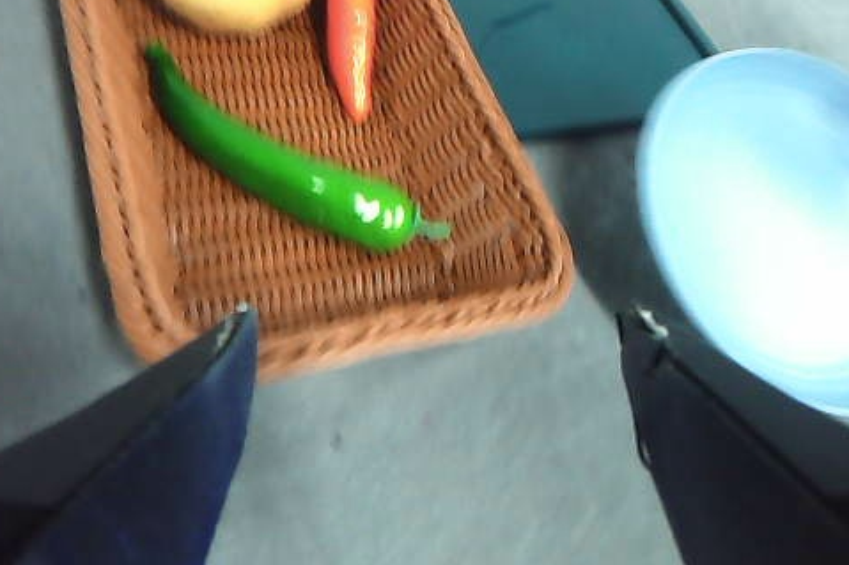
Q: Which direction, right or left, would a robot push the basket at (194, 248) to get it to the pepper at (364, 209)?
A: Right
Q: To get to the plate at (821, 259) in this view, which way must the pepper at (364, 209) slide, left or right?
A: Right
Q: Would the fingertips move past the basket at (194, 248) with the gripper advancing 0.3 metres?
A: Yes
